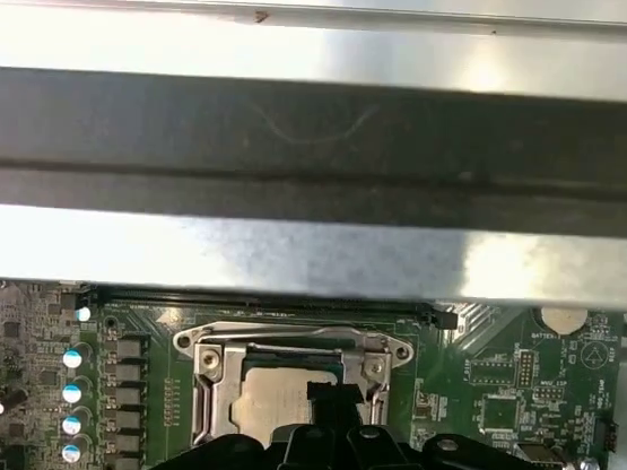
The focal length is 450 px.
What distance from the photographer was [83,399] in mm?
195

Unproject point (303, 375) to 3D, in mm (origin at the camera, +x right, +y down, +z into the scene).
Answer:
(-4, 59, 187)

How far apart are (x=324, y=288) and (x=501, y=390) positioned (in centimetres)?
18.9

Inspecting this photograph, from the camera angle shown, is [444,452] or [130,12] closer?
[444,452]

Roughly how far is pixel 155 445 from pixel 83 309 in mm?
70

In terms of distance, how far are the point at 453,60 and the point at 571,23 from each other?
5.7 cm

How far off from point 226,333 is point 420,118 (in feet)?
0.552

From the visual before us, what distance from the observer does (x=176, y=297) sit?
0.612 ft

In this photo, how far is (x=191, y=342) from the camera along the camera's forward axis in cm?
19.3

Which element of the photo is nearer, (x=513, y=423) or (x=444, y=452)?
(x=444, y=452)

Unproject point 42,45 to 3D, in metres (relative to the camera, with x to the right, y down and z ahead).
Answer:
(-0.125, -0.087, 0.201)

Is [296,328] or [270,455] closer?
[270,455]

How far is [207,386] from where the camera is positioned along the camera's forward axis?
191mm

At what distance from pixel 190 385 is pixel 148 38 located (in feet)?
0.520

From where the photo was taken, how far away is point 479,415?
0.654 ft

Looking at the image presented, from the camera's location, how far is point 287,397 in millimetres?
188

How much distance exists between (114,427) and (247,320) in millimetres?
77

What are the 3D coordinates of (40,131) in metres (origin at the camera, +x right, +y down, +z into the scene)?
(-0.024, -0.009, 0.038)

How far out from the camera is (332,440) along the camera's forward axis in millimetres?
113

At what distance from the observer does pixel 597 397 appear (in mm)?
200

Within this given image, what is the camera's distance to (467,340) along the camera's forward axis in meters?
0.197
